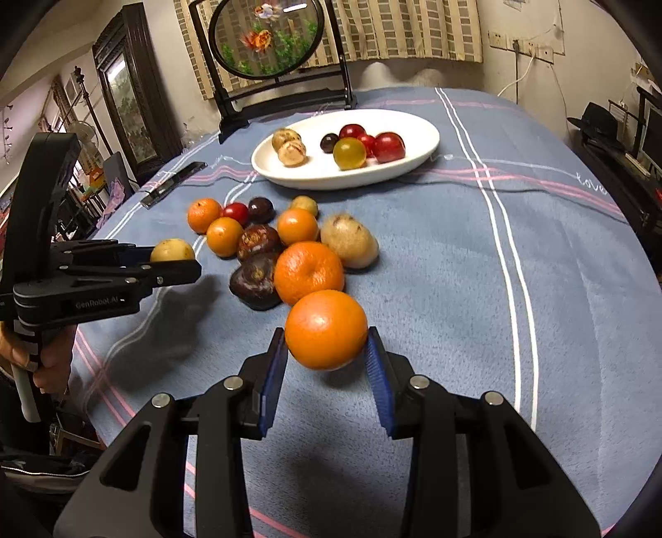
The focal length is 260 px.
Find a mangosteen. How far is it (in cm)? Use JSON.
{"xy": [251, 282], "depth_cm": 17.9}
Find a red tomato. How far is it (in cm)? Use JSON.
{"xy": [350, 131], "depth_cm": 30.6}
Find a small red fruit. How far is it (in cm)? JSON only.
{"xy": [235, 210], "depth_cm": 25.2}
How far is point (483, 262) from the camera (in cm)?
16.8
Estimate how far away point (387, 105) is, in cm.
46.8
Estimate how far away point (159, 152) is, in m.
1.29
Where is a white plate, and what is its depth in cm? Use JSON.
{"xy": [382, 120], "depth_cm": 35.8}
